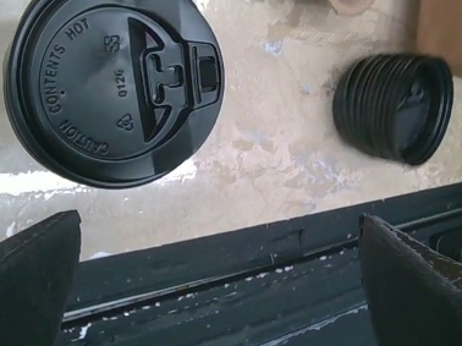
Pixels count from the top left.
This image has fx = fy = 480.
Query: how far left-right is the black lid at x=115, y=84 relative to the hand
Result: Left by 4.1 centimeters.
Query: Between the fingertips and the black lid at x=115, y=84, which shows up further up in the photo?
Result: The black lid at x=115, y=84.
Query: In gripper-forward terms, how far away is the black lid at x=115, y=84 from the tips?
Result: 5.9 centimeters.
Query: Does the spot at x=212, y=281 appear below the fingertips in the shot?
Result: Yes.
